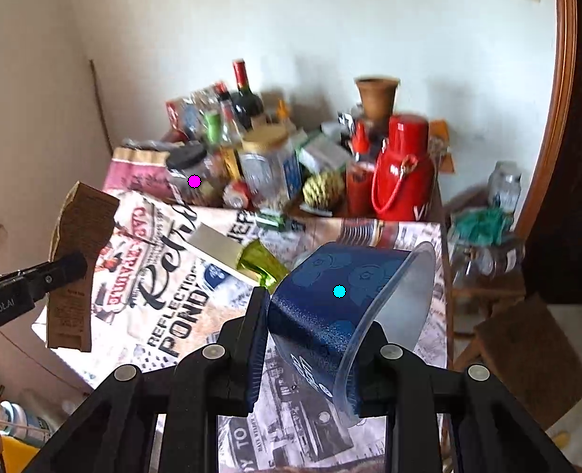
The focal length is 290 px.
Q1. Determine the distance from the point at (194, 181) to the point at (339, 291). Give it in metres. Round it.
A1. They're about 0.53 m apart.

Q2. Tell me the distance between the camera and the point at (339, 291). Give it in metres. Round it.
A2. 0.10 m from the camera.

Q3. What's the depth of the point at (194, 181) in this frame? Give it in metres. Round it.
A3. Approximately 0.57 m.

